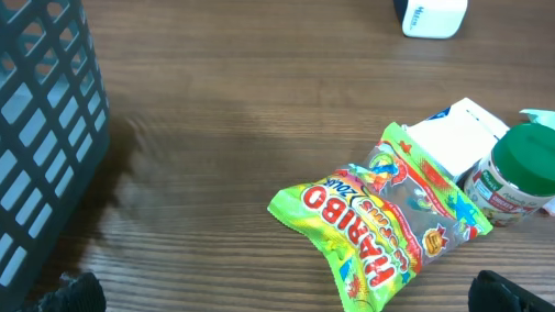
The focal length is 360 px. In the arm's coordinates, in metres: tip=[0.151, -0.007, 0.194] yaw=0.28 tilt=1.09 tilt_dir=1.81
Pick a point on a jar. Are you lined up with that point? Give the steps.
Jar: at (524, 170)
Going straight down, the gripper lands: below the picture
Gap right in the picture: about 0.208 m
Gap up in the picture: about 0.146 m
Picture right, in the arm's axes = (cos(yaw), sin(yaw)) = (cos(0.28), sin(0.28)) = (0.961, 0.276)
Picture up, in the arm's axes = (-sin(yaw), cos(yaw)) = (-0.276, 0.961)
Move = gap right * picture right + gap up * picture up = 0.208 * (0.961, 0.276) + 0.146 * (-0.276, 0.961) = (0.160, 0.198) m
Target = tip + move = (0.151, -0.007) + (0.160, 0.198) = (0.311, 0.191) m
Length of the move = sqrt(0.160^2 + 0.198^2) = 0.255 m
Lined up (within 0.02 m)? 0.255 >= 0.02, so no
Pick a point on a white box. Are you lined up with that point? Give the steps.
White box: at (454, 137)
Going straight down, the gripper lands: below the picture
Gap right in the picture: about 0.194 m
Gap up in the picture: about 0.227 m
Picture right, in the arm's axes = (cos(yaw), sin(yaw)) = (cos(0.28), sin(0.28)) = (0.961, 0.276)
Picture up, in the arm's axes = (-sin(yaw), cos(yaw)) = (-0.276, 0.961)
Move = gap right * picture right + gap up * picture up = 0.194 * (0.961, 0.276) + 0.227 * (-0.276, 0.961) = (0.124, 0.272) m
Target = tip + move = (0.151, -0.007) + (0.124, 0.272) = (0.275, 0.265) m
Length of the move = sqrt(0.124^2 + 0.272^2) = 0.299 m
Lined up (within 0.02 m)? 0.299 >= 0.02, so no
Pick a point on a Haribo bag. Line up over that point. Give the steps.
Haribo bag: at (387, 220)
Going straight down, the gripper lands: below the picture
Gap right in the picture: about 0.094 m
Gap up in the picture: about 0.110 m
Picture right, in the arm's axes = (cos(yaw), sin(yaw)) = (cos(0.28), sin(0.28)) = (0.961, 0.276)
Picture up, in the arm's axes = (-sin(yaw), cos(yaw)) = (-0.276, 0.961)
Move = gap right * picture right + gap up * picture up = 0.094 * (0.961, 0.276) + 0.110 * (-0.276, 0.961) = (0.060, 0.132) m
Target = tip + move = (0.151, -0.007) + (0.060, 0.132) = (0.211, 0.125) m
Length of the move = sqrt(0.060^2 + 0.132^2) = 0.145 m
Already lined up (within 0.02 m)? 0.145 >= 0.02, so no
